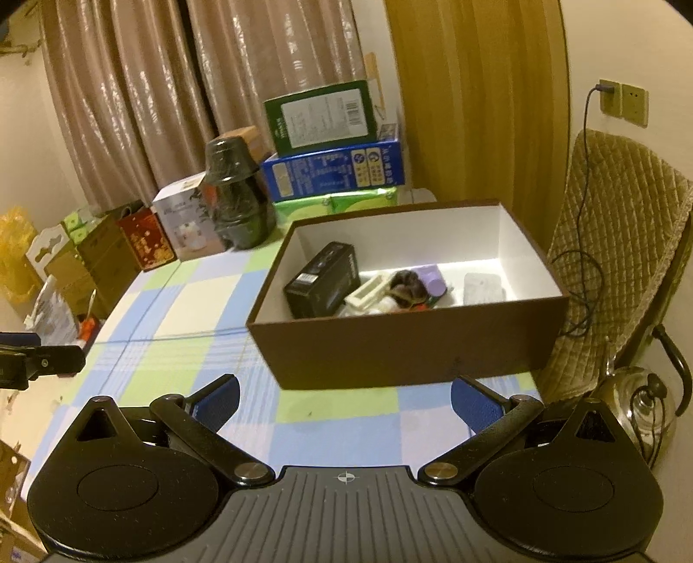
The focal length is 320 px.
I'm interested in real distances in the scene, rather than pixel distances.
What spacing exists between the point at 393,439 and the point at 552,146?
34.63 inches

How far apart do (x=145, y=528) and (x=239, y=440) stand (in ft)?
1.140

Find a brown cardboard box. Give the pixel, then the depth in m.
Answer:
[412,347], 0.322 m

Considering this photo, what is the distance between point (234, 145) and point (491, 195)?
2.217 ft

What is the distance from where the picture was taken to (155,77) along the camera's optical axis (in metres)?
1.131

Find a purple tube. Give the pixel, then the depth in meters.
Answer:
[431,279], 0.433 meters

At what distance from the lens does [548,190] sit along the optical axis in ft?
2.590

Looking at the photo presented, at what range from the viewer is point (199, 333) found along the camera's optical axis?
0.518m

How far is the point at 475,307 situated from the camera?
11.06 inches

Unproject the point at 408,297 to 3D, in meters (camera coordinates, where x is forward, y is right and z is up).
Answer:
(0.440, 0.087, 0.004)

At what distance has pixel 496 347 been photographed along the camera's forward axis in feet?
1.028

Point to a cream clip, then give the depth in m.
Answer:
(366, 292), 0.481 m

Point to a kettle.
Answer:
(641, 407)

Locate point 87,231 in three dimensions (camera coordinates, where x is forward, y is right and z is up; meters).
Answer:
(1.165, -1.236, 0.331)

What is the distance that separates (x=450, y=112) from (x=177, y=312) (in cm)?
76.8

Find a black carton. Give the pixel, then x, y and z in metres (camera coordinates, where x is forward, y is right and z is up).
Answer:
[323, 286], at (0.437, -0.029, 0.020)

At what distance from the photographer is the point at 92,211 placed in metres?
1.193

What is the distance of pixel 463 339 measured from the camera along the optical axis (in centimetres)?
31.0

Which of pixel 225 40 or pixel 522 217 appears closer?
pixel 522 217

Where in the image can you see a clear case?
(483, 288)

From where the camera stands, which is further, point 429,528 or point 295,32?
point 295,32

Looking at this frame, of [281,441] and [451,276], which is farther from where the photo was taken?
[451,276]

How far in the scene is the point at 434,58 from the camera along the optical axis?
581mm
